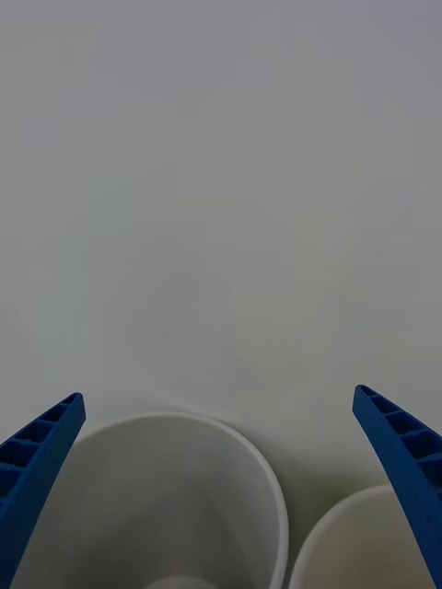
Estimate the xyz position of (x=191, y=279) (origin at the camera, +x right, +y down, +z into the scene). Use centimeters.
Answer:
(-2.2, -1.5, 30.0)

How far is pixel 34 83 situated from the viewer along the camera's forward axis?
0.30 meters

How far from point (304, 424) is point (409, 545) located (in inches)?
4.47

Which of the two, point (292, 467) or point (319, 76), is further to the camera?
point (292, 467)

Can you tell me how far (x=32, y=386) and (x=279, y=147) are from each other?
391mm

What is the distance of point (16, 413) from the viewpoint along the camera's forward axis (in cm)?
47.7

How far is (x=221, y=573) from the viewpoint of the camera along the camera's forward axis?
1.086ft

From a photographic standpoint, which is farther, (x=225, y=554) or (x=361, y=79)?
(x=225, y=554)

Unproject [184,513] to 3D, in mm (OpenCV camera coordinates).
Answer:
(-32, 212, 351)

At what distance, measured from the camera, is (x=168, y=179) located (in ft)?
0.91

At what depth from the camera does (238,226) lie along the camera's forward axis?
10.64 inches

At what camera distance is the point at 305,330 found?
272 millimetres

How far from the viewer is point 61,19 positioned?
0.918 feet

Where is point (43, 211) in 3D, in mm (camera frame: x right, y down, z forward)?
(-161, -80, 335)

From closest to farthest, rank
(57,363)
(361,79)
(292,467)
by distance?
(361,79)
(292,467)
(57,363)

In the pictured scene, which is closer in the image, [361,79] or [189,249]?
[361,79]

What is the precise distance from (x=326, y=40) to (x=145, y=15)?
0.13 meters

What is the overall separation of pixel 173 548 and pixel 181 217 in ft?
1.04

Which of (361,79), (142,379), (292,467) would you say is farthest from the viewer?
(142,379)

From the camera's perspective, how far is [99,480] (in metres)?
0.34

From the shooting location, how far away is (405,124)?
0.723 feet

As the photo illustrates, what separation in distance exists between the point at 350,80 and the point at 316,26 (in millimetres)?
39

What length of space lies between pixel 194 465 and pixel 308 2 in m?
0.37
